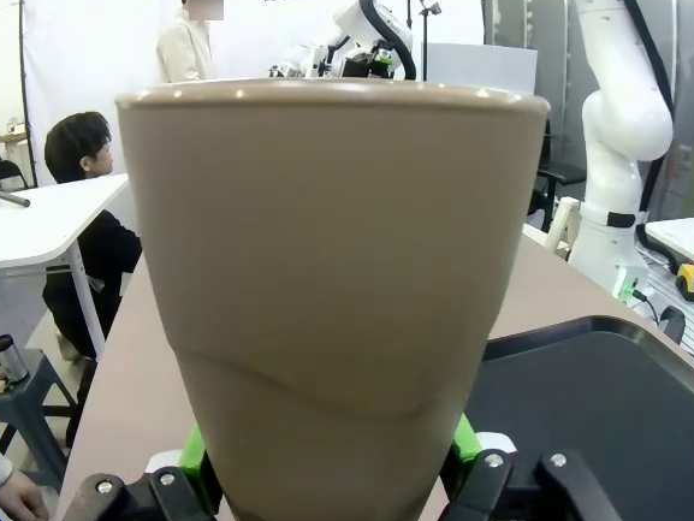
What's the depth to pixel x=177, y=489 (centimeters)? I'd say 8.5 cm.
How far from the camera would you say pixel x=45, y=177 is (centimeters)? Close to 194.7 cm.
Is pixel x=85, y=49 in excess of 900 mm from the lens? Yes.
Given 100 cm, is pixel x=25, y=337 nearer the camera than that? No.
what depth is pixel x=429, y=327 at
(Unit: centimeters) Close to 6.5 cm.
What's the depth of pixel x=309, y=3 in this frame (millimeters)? 2288 mm from the camera.
